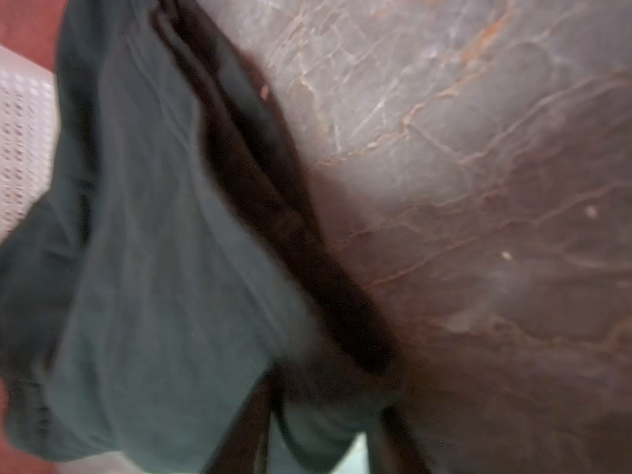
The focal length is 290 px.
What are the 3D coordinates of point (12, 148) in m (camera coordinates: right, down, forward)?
(-0.385, -0.105, 0.357)

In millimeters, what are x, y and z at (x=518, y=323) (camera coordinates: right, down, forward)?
(50, 20, 72)

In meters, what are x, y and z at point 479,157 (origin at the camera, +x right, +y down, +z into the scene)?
(0.043, -0.020, 0.076)

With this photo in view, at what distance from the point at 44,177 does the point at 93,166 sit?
0.958 feet

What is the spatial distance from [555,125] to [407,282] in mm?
52

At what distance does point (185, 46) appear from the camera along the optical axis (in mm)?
141

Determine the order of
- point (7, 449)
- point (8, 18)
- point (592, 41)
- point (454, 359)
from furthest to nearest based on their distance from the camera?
point (7, 449) → point (8, 18) → point (454, 359) → point (592, 41)

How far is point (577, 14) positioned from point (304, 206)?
8.9 cm

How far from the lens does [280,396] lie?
94 millimetres

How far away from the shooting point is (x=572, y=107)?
2.50 inches

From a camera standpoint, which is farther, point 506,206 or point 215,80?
point 215,80

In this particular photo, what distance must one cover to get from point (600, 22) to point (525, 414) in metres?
0.084

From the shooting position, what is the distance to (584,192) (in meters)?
0.063

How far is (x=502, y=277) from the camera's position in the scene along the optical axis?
0.074 metres

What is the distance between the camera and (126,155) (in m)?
0.156

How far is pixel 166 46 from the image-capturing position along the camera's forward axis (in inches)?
5.57

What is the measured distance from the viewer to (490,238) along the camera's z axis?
0.246 ft

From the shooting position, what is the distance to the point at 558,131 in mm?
65

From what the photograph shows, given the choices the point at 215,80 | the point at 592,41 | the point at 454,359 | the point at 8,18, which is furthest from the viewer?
the point at 8,18

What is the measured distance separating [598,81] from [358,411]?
0.095 meters

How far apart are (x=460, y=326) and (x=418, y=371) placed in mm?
19

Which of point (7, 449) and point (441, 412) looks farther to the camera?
point (7, 449)
